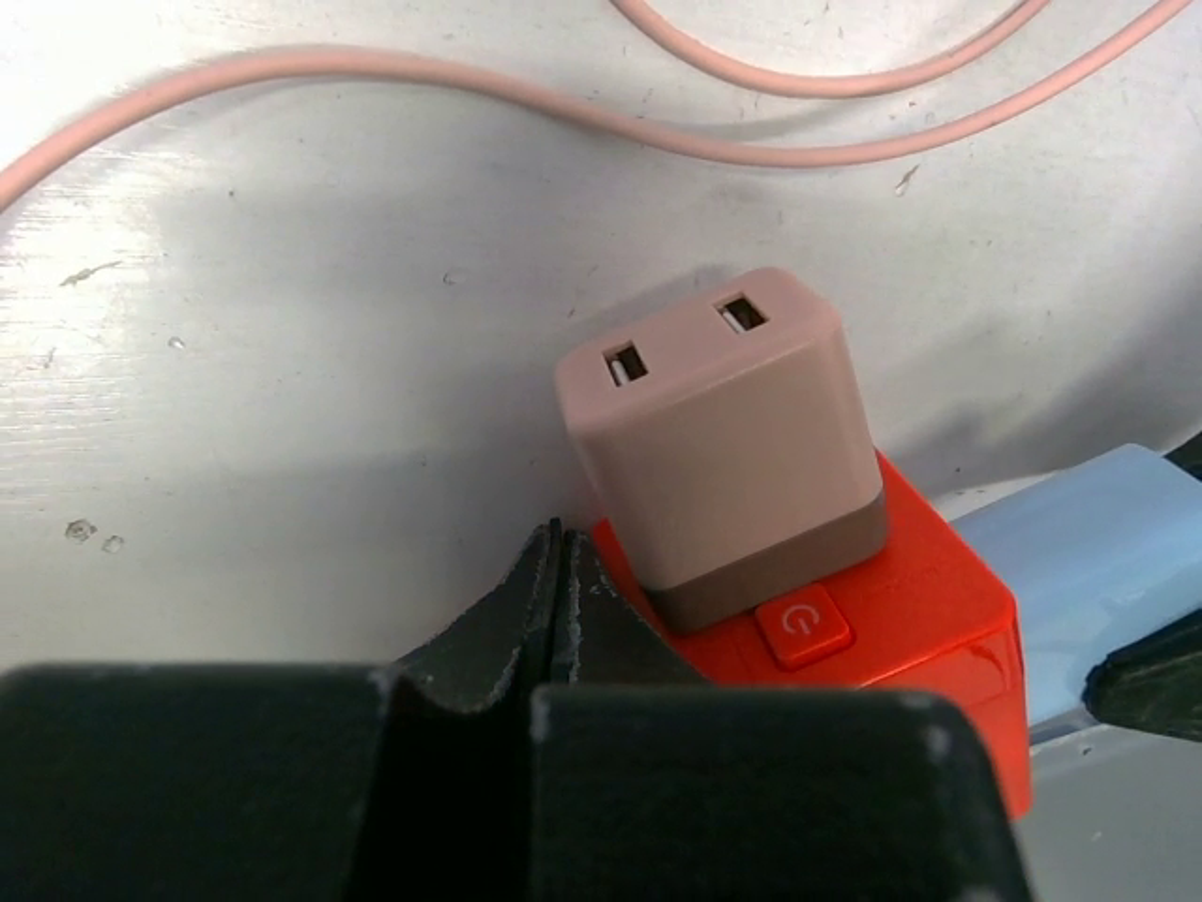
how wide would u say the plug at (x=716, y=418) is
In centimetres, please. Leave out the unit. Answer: 4.0
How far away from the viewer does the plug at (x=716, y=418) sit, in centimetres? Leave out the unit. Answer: 10.1
